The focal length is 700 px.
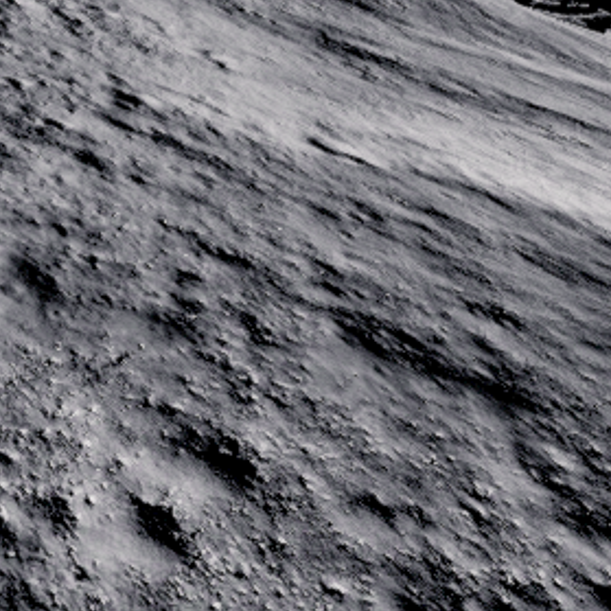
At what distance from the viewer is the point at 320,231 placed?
1175 cm

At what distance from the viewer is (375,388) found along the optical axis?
8082 mm

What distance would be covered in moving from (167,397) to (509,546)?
11.5 ft

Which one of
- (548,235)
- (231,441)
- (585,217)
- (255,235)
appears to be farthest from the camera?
(585,217)

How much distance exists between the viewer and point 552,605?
607 cm

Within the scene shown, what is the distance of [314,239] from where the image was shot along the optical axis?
37.1ft

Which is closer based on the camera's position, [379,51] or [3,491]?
[3,491]

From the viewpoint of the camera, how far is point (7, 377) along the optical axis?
6.38 metres

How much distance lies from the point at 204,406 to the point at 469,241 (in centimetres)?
791

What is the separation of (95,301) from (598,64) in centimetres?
6587

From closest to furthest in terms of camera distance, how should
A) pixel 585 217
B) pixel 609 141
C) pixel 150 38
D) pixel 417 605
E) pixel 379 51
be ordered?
1. pixel 417 605
2. pixel 585 217
3. pixel 150 38
4. pixel 609 141
5. pixel 379 51

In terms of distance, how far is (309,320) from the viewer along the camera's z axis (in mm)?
8950

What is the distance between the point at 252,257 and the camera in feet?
33.0

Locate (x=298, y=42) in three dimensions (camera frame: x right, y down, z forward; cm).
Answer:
(-38, -1143, 3086)

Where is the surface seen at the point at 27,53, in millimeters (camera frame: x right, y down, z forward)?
(-6987, -6294, 17170)

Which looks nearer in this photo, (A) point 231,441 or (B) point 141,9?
(A) point 231,441

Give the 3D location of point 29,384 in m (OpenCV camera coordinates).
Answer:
(-2.61, 0.74, 6.40)

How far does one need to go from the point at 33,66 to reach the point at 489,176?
1162 centimetres

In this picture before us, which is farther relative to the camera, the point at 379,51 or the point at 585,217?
the point at 379,51

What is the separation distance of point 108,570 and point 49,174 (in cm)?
749

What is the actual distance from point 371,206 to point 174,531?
9.25m

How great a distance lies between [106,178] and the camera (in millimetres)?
11235

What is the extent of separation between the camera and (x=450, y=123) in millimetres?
24215
